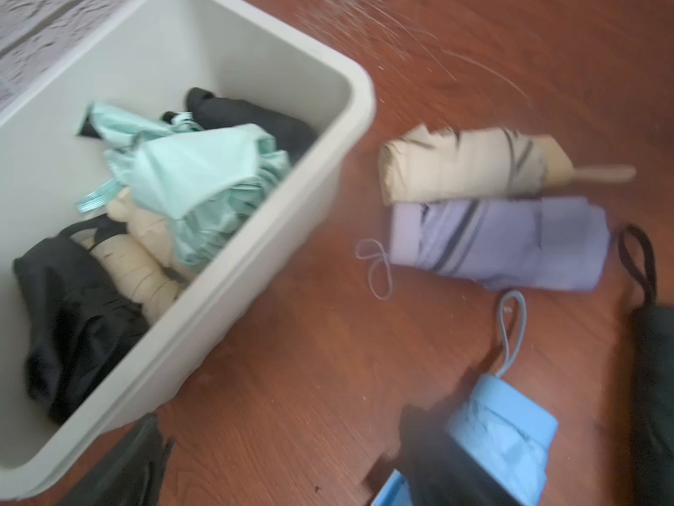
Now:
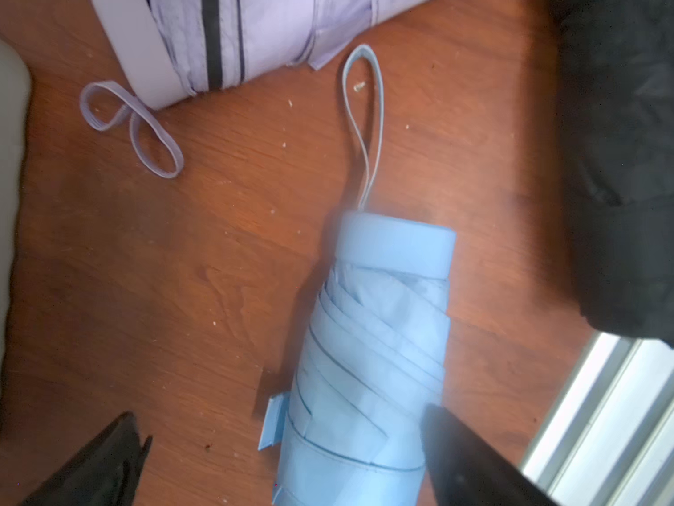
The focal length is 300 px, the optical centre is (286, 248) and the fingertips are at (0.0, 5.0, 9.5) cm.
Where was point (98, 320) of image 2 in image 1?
[287, 353]
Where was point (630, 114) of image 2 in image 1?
out of view
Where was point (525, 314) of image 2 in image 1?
out of view
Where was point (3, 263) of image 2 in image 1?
[255, 291]
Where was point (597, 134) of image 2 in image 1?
[659, 411]
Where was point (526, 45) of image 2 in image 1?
[616, 340]
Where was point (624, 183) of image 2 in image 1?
out of view
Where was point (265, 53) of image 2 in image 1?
[470, 272]
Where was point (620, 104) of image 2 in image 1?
out of view
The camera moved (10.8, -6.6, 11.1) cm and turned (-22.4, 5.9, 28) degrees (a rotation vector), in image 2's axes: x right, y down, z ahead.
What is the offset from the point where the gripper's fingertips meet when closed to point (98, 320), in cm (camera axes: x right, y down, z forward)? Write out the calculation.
In image 1: (287, 353)
Lens distortion: small
With the camera's turn undone = (287, 353) rotated by (22.4, -5.9, -28) degrees = (277, 231)
Disparity in x = 277 − 98 = 179 px
Pixels from centre = 277 − 286 = -9 px
Depth = (focal length × move right − pixels from centre × move ahead) ÷ disparity = (300 × 10.8 − (-9) × 11.1) ÷ 179 = (3240 − (-99.9)) ÷ 179 = 3339.9 ÷ 179 = 18.7 cm
Right of the camera ≈ -11.8 cm
Down from the camera ≈ 4.2 cm
Offset = (right, down, depth) − fingertips = (-11.8, 4.2, 18.7) − (0.0, 5.0, 9.5) = (-11.8, -0.8, 9.2) cm
Would closing now pinch that exact spot? no
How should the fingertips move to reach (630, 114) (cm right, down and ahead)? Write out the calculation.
In image 1: out of view, so can't triangulate
Depth by eye ≈ 11.3 cm
Right of the camera ≈ 13.0 cm
Down from the camera ≈ -4.8 cm
Offset = (right, down, depth) − fingertips = (13.0, -4.8, 11.3) − (0.0, 5.0, 9.5) = (13.0, -9.8, 1.8) cm
Would closing now pinch that exact spot? no
